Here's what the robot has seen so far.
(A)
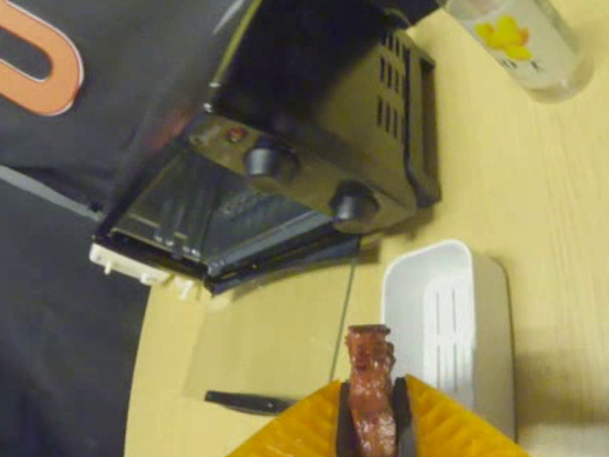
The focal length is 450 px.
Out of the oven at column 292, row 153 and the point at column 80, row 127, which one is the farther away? The point at column 80, row 127 is more distant.
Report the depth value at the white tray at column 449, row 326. It's roughly 28.0 cm from the lens.
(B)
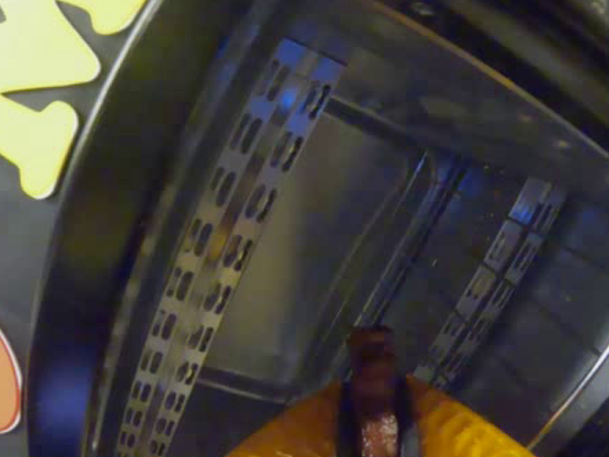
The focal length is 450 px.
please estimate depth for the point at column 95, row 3 Somewhere near 42.6 cm.
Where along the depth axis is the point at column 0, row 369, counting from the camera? Looks like 51.1 cm.
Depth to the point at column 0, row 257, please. Looks like 48.0 cm.
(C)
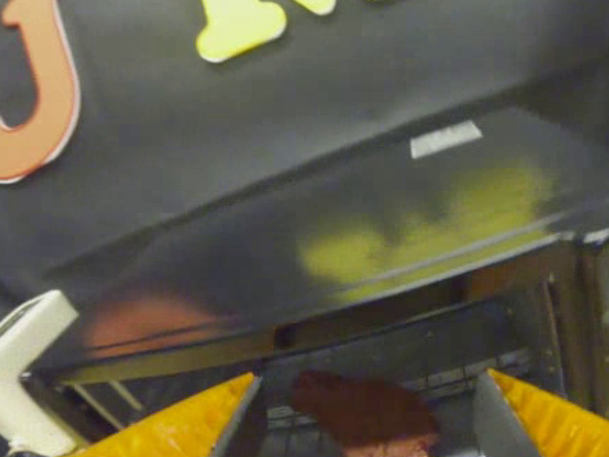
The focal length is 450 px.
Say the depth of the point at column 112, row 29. It's 53.8 cm away.
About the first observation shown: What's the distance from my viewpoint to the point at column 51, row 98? It's about 85.3 cm away.
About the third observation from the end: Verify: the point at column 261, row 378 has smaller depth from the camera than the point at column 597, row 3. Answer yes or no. no
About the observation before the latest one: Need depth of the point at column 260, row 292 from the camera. Looks like 41.8 cm.
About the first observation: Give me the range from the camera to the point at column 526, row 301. 26.2 cm.
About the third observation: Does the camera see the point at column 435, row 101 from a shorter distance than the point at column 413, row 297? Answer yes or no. no
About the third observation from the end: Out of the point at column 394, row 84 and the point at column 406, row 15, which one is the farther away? The point at column 406, row 15 is the farther one.
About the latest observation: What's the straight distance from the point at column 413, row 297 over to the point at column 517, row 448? Looks like 7.0 cm.
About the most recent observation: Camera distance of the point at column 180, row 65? The point at column 180, row 65 sits about 54.6 cm away.
